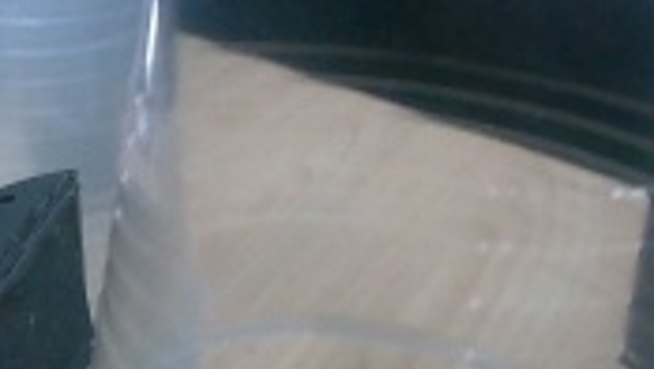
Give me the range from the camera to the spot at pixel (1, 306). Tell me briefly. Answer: In this image, the depth of the spot at pixel (1, 306) is roughly 0.075 metres.
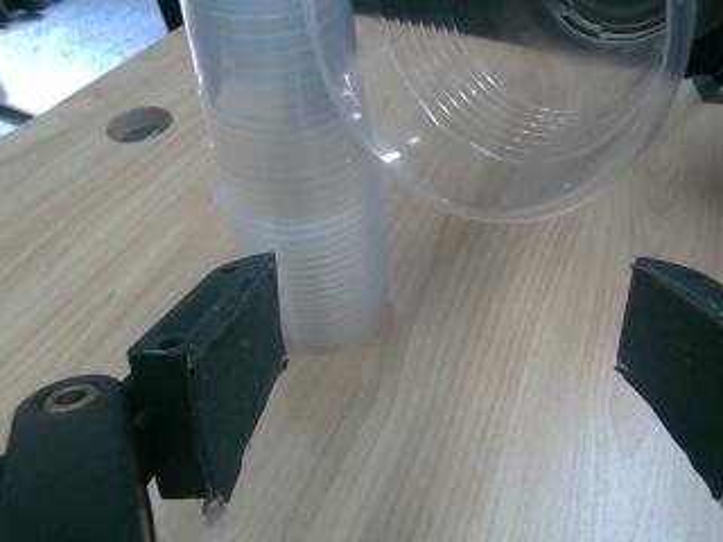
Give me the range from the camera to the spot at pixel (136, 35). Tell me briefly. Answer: In this image, the depth of the spot at pixel (136, 35) is roughly 1.859 metres.
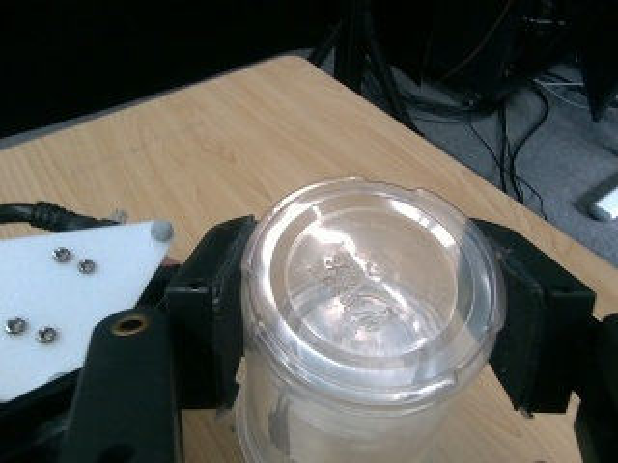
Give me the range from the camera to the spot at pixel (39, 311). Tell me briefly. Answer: In this image, the depth of the spot at pixel (39, 311) is roughly 0.105 metres.
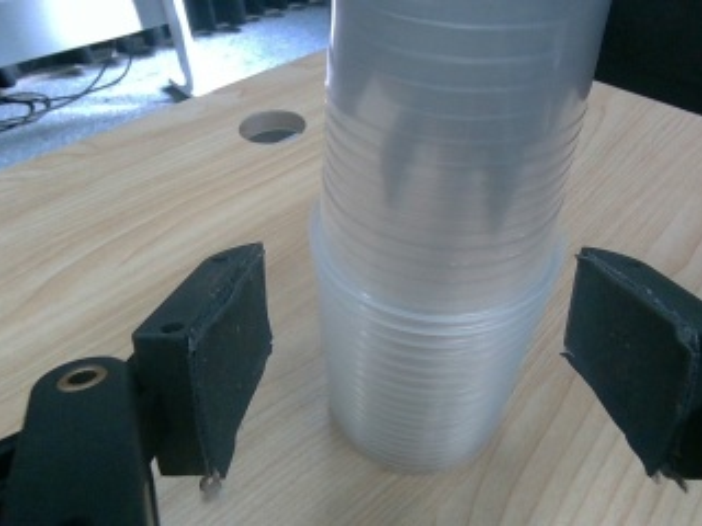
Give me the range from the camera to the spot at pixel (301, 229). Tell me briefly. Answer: In this image, the depth of the spot at pixel (301, 229) is roughly 0.278 metres.
